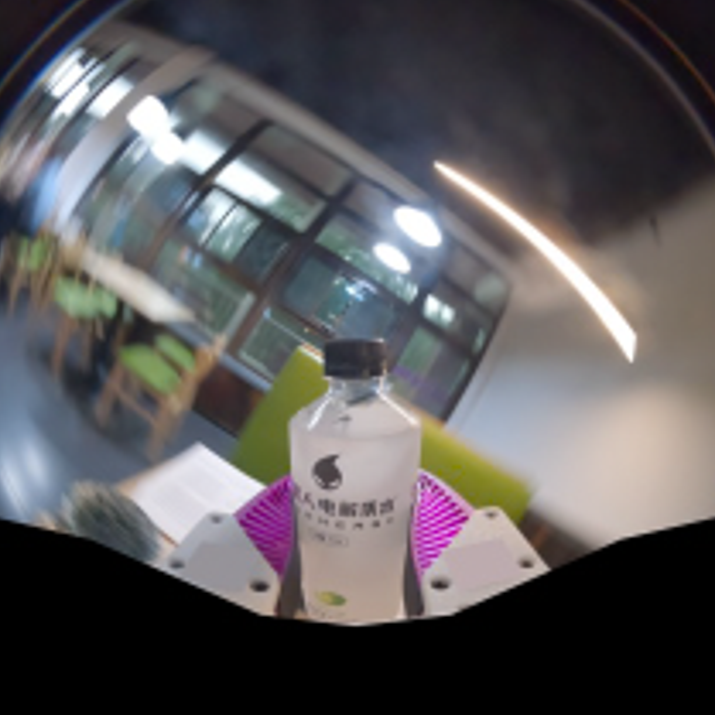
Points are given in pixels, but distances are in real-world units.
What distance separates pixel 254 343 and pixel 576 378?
266.5 centimetres

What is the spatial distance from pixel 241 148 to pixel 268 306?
74.41 inches

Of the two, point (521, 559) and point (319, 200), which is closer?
point (521, 559)

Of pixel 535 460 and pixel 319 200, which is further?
pixel 319 200

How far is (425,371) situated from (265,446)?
2199mm

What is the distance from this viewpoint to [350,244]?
2.96 metres

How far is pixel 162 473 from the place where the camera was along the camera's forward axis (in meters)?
0.54

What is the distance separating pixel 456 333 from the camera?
3.09 m

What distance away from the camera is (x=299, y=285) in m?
2.86

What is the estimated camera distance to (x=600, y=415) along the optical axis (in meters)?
1.03

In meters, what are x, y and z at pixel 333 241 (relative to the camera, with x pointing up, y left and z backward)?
(1.198, 0.247, -2.917)

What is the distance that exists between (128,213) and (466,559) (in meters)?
3.71

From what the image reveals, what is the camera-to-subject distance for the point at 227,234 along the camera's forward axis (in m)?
2.64

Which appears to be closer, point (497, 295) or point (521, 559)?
point (521, 559)

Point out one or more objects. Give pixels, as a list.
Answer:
- clear plastic water bottle [354, 487]

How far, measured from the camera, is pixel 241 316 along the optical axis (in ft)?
9.02

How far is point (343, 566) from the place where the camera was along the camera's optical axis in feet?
0.34

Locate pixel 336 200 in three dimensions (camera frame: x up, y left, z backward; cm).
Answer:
(169.1, 22.1, -290.0)
